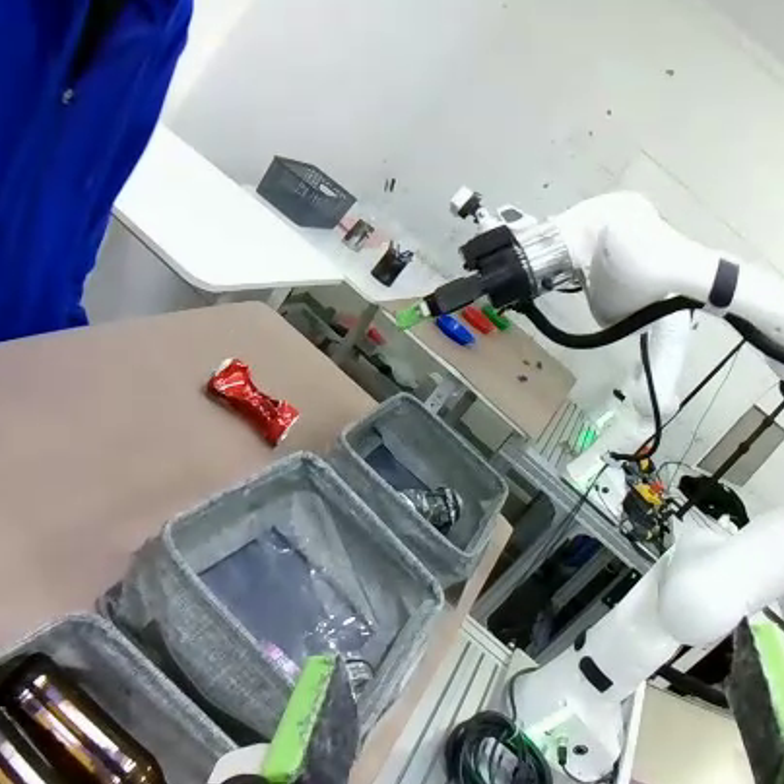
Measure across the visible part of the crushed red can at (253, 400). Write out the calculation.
Real span ≈ 11.8 cm
Edge pixels: (218, 371), (288, 429)
Apparent span = √((288 - 218)² + (429 - 371)²) = 91 px
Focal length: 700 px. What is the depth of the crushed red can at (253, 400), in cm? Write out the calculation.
Distance = focal length · real span / apparent span = 700 · 11.8 / 91 = 90.8 cm
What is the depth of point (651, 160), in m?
2.76
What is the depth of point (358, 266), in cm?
229.6
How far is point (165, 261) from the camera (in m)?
1.13
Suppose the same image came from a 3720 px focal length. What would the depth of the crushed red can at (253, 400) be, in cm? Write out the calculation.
Distance = focal length · real span / apparent span = 3720 · 11.8 / 91 = 482.4 cm
